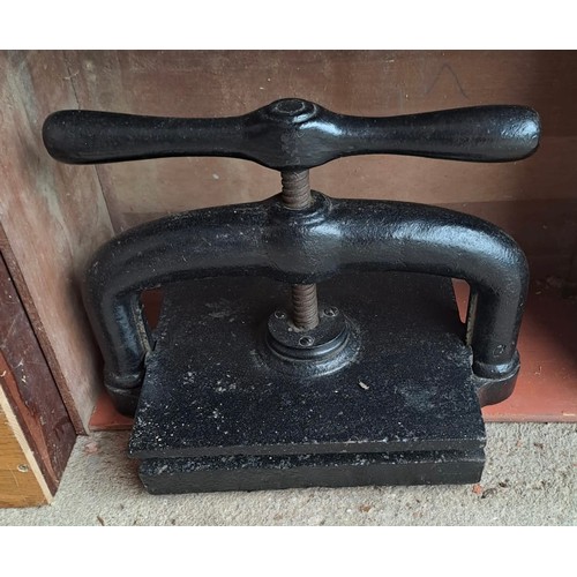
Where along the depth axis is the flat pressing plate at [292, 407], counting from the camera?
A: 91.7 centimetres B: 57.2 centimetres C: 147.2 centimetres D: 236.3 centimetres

A

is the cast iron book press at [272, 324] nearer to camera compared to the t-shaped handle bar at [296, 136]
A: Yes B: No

B

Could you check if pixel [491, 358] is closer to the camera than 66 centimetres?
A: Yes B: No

B

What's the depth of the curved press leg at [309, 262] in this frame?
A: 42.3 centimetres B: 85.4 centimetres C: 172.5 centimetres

B

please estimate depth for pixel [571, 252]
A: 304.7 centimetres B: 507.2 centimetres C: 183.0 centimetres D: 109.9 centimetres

D

